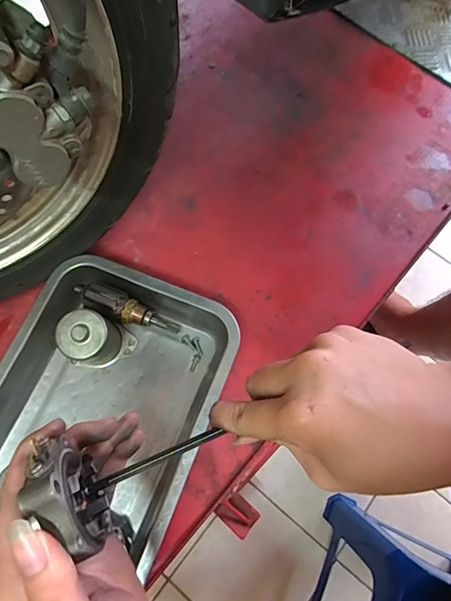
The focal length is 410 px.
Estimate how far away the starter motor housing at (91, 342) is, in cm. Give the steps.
Edges: (60, 320), (126, 357)
True size ~ 7.7 cm
Size in pixels = sqrt((126 - 60)**2 + (357 - 320)**2) = 76 px
Depth = focal length * true size / size in pixels = 410 * 7.7 / 76 = 41.5 cm
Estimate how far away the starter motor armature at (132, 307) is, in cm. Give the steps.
Edges: (86, 285), (175, 333)
True size ~ 10.9 cm
Size in pixels = sqrt((175 - 86)**2 + (333 - 285)**2) = 101 px
Depth = focal length * true size / size in pixels = 410 * 10.9 / 101 = 44.2 cm
